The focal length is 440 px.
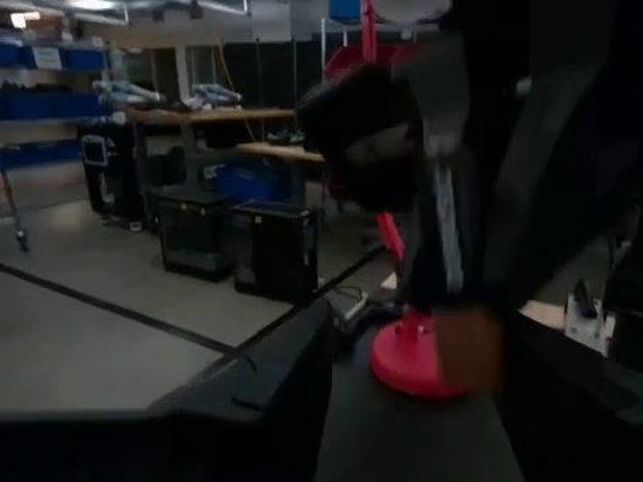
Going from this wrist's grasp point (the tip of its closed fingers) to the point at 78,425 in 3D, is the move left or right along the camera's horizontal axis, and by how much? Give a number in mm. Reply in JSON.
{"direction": "left", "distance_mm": 40}

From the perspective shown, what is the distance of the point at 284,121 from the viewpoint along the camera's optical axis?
12.654ft

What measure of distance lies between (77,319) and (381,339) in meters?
2.347

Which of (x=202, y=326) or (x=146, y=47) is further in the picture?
(x=146, y=47)

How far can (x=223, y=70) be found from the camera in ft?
15.476

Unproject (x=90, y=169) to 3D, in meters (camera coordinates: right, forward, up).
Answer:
(-1.978, 3.935, 0.618)

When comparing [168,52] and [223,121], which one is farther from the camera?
[168,52]

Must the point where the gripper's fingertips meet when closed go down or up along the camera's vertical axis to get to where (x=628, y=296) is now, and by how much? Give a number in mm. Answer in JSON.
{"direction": "down", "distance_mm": 47}

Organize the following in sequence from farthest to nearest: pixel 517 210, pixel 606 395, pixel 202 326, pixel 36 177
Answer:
1. pixel 36 177
2. pixel 202 326
3. pixel 517 210
4. pixel 606 395

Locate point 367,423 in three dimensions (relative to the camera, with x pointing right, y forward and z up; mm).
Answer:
(51, 466, -199)

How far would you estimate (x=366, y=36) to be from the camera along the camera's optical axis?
569mm

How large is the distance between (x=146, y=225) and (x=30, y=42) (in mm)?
2770

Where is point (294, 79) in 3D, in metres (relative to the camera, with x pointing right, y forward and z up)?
(-0.253, 4.239, 1.557)

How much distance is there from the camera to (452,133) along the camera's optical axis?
115 millimetres

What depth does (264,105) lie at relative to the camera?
4.435 m

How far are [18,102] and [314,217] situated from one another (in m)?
3.920

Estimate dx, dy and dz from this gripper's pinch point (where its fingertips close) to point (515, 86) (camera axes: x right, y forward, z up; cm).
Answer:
(4.3, 2.9, 7.1)

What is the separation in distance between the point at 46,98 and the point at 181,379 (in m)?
4.290

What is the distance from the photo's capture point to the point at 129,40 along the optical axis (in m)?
5.165

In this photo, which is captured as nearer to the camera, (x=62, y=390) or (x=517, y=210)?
(x=517, y=210)

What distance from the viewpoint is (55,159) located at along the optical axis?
4947mm

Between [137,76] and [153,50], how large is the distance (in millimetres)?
368

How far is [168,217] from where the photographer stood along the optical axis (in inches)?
117.69

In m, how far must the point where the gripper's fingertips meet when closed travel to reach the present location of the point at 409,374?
0.434

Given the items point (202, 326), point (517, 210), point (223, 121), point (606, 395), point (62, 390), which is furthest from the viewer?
point (223, 121)

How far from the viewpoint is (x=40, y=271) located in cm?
308.4

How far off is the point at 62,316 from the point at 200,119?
167.8 centimetres
